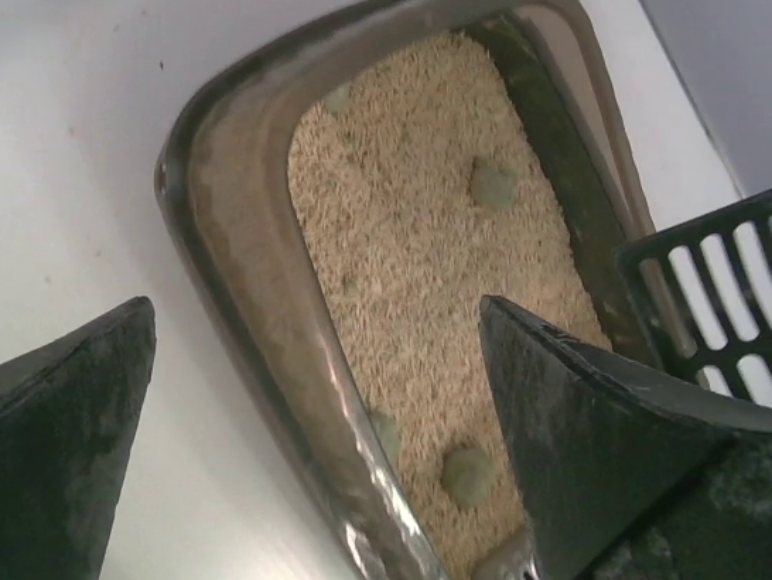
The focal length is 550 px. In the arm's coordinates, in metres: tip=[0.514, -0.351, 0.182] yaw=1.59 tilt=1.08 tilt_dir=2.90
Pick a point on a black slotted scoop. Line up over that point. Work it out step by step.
Black slotted scoop: pixel (692, 345)
Spot straight below the gripper: (220, 316)
Error right in the picture ≈ 0.165 m
Error up in the picture ≈ -0.014 m
Picture right, in the arm's axes = (cos(yaw), sin(yaw)) = (cos(1.59), sin(1.59)) = (-0.019, 1.000)
Picture up, in the arm's axes = (-sin(yaw), cos(yaw)) = (-1.000, -0.019)
Move = error right × picture right + error up × picture up = 0.165 × (-0.019, 1.000) + (-0.014) × (-1.000, -0.019) = (0.011, 0.165) m
New position = tip + move = (0.514, -0.351) + (0.011, 0.165) = (0.525, -0.186) m
Distance to move = √(0.011² + 0.165²) = 0.165 m
Lined up before the move (within 0.02 m)? 0.165 ≥ 0.02, so no
